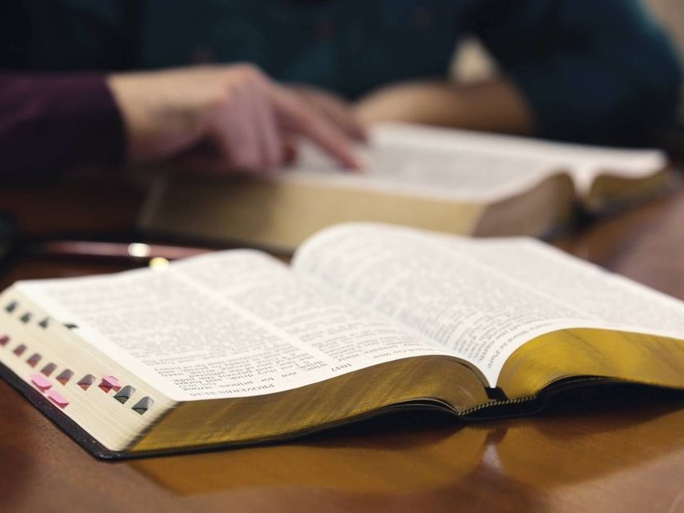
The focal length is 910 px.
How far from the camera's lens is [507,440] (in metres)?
0.47

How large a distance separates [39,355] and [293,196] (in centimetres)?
38

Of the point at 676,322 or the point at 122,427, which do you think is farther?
the point at 676,322

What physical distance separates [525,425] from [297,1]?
1.02 m

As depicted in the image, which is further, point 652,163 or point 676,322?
point 652,163

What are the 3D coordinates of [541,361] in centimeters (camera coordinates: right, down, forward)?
(11, 6, 48)

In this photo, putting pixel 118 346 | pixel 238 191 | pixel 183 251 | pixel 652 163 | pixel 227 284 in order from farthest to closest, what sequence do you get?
pixel 652 163, pixel 238 191, pixel 183 251, pixel 227 284, pixel 118 346

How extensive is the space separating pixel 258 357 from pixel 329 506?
0.35 ft

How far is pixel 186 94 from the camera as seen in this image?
88 cm

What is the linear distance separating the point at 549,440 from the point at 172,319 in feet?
0.74

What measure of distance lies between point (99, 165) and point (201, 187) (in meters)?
0.28

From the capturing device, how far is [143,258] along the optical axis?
0.73 metres

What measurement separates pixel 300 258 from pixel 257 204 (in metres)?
0.19

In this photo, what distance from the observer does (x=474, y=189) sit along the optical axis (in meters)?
0.84

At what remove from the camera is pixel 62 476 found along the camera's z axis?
413 mm

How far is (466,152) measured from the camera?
1004 millimetres

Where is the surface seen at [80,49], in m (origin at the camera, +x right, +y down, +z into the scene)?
(-0.37, -0.29, 1.27)

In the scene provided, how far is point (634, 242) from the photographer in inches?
34.5

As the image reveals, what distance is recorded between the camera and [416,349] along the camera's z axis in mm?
481

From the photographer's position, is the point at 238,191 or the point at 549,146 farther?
the point at 549,146

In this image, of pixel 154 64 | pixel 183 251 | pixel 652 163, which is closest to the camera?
pixel 183 251

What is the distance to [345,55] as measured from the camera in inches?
57.4

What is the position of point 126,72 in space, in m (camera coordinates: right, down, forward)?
(-0.32, -0.27, 1.35)
